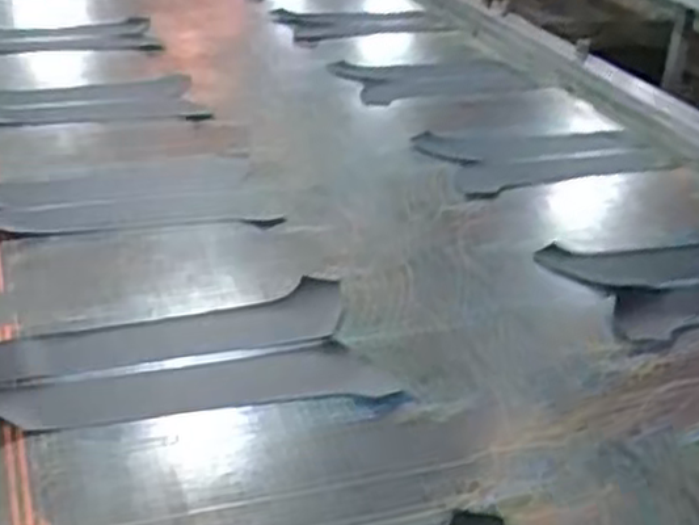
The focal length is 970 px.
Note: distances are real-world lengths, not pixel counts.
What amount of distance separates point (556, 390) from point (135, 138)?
32.62 inches

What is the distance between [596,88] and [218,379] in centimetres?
128.6

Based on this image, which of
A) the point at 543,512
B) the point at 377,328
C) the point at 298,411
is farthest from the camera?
the point at 377,328

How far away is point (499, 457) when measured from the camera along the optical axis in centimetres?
93.0

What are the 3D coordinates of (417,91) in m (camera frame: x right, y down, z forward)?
(0.130, -0.329, 1.862)

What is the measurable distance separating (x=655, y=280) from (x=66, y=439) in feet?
2.571

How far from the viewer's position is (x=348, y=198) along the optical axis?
4.538 feet

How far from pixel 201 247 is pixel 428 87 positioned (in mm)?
772

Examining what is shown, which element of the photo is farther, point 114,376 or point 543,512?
point 114,376

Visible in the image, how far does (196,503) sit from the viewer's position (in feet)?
2.762

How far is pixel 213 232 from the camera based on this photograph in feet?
4.265

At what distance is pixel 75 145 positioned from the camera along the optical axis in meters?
1.520

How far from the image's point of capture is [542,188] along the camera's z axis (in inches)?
60.05

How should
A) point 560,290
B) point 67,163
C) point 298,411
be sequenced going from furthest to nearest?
1. point 67,163
2. point 560,290
3. point 298,411

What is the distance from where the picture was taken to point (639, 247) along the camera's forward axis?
136.4cm

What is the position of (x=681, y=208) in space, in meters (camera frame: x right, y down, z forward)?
(0.490, -0.082, 1.474)

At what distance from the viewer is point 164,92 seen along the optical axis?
1.710 meters

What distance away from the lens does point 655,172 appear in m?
1.616

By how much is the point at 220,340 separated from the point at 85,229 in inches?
12.54

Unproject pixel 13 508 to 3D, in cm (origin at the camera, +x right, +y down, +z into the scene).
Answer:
(-28.7, 21.0, 82.1)

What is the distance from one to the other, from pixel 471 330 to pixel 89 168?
0.666 metres

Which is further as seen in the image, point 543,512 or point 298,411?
point 298,411

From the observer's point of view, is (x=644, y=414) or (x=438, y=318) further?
(x=438, y=318)
